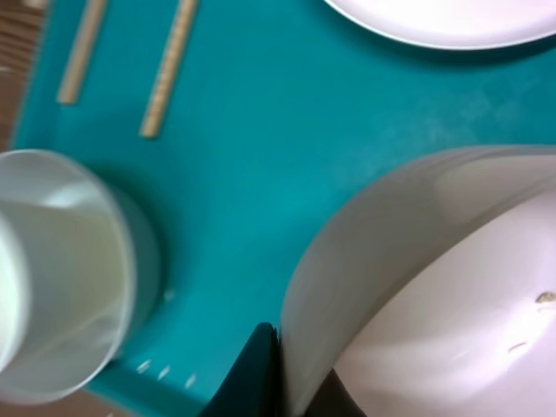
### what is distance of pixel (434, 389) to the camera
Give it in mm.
The depth is 128 millimetres.

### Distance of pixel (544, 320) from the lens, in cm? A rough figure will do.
Looks like 12 centimetres.

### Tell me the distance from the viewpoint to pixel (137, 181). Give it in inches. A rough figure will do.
The camera is 9 inches from pixel (137, 181).

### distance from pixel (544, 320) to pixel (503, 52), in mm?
124 millimetres

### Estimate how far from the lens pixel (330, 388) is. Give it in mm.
62 millimetres from the camera.

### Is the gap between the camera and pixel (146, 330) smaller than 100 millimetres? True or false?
false

